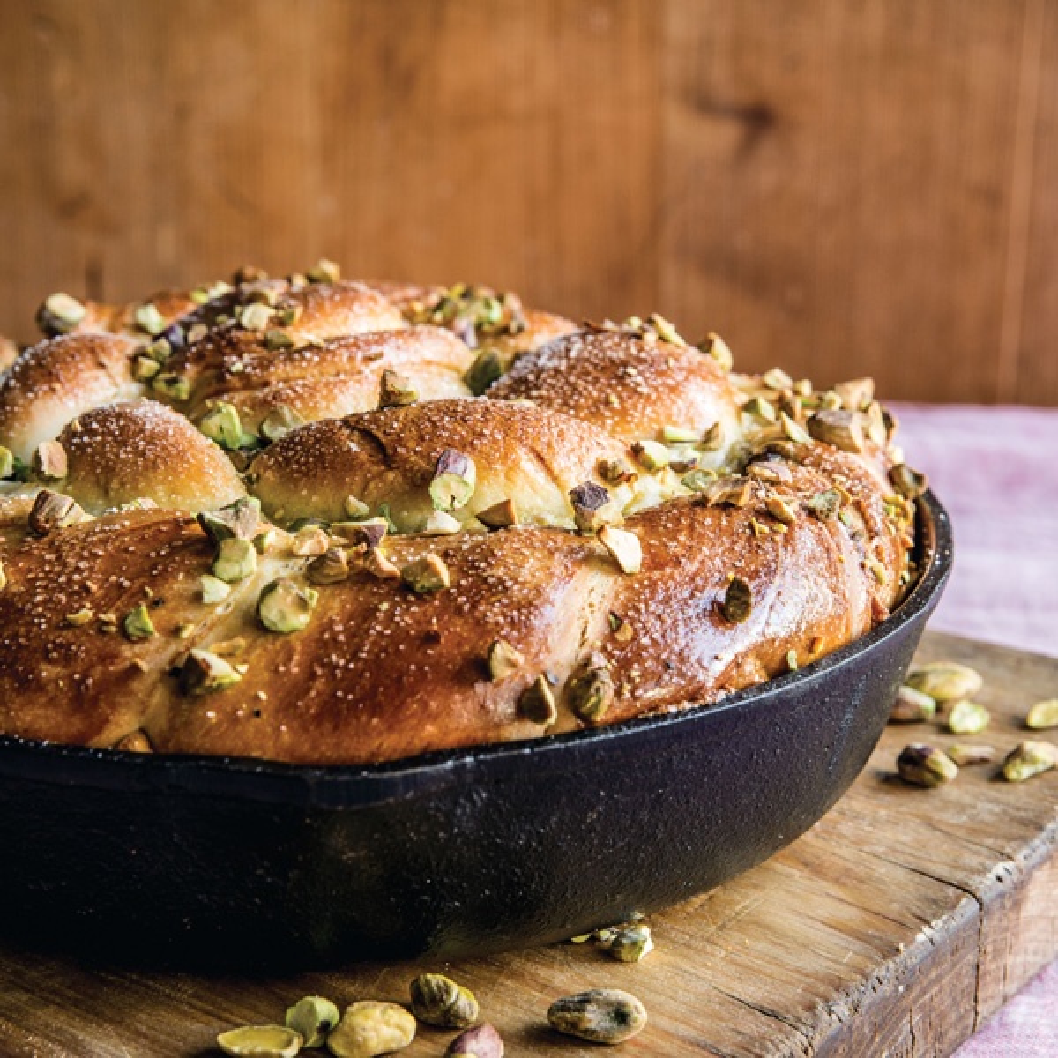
Query: Tell me the distance between pixel (x=399, y=824) and the whole pistachio nut at (x=598, y=1016).
(a) 101 millimeters (b) 55 millimeters
Result: (b)
Query: Guess how far the whole pistachio nut at (x=598, y=1016) is from the lens.
(a) 460 millimeters (b) 253 millimeters (c) 140 millimeters
Result: (a)
Query: Find the distance between pixel (x=191, y=499) and the camera.
(a) 264 millimeters (b) 496 millimeters (c) 140 millimeters (d) 931 millimeters
Result: (b)
Query: How far is pixel (x=399, y=824) from where the picture was taken?
(a) 1804 millimeters (b) 892 millimeters (c) 3649 millimeters (d) 441 millimeters
Result: (d)
Query: For this image, is pixel (x=392, y=399) less than 710 millimeters away from the camera?
(a) No (b) Yes
Result: (b)
Query: In this picture, how far from the camera is pixel (x=746, y=506)?
(a) 489 millimeters (b) 275 millimeters
Result: (a)
